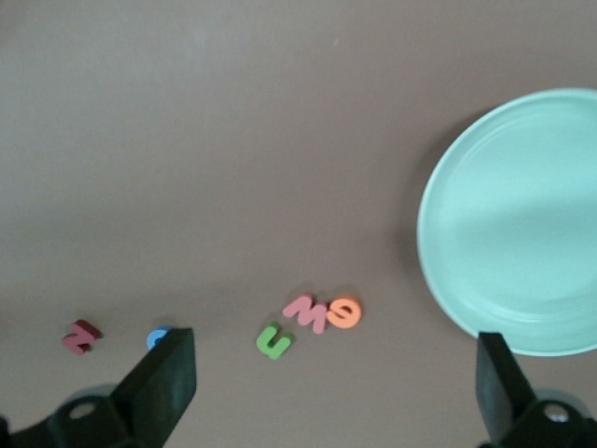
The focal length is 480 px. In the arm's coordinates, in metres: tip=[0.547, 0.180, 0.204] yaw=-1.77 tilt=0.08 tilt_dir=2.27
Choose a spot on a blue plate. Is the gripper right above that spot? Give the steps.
Blue plate: at (560, 216)
Where the gripper would land: (367, 199)
Offset right in the picture: about 0.144 m
Offset up in the picture: about -0.013 m
Picture right, in the arm's axes = (cos(yaw), sin(yaw)) = (cos(-1.77), sin(-1.77)) = (-0.198, -0.980)
Picture up, in the arm's axes = (-sin(yaw), cos(yaw)) = (0.980, -0.198)
Move = offset right * picture right + offset up * picture up = 0.144 * (-0.198, -0.980) + (-0.013) * (0.980, -0.198) = (-0.041, -0.139) m
New position = tip + move = (0.547, 0.180) + (-0.041, -0.139) = (0.506, 0.041) m
Length of the move = sqrt((-0.041)^2 + (-0.139)^2) = 0.145 m
Lined up (within 0.02 m)? 0.145 >= 0.02, so no
